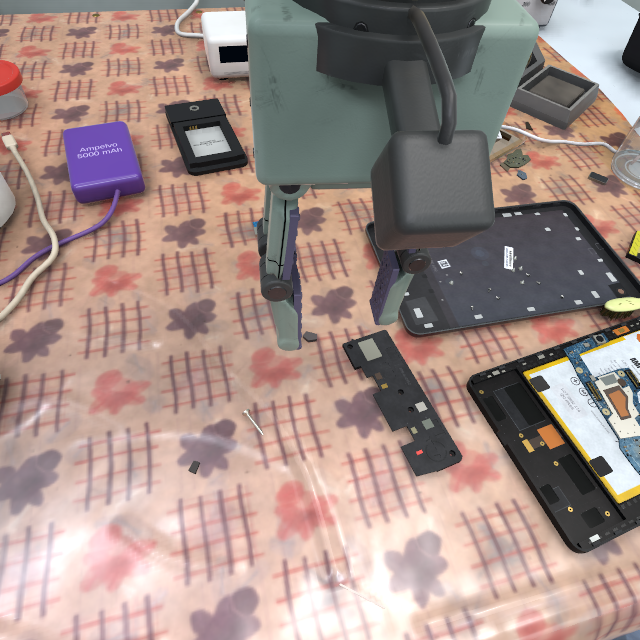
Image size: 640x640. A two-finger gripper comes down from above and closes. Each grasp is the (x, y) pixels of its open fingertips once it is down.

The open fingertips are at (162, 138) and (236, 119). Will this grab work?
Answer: Yes

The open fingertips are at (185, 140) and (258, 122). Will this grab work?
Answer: No

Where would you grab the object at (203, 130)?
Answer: [[164, 144], [241, 131]]

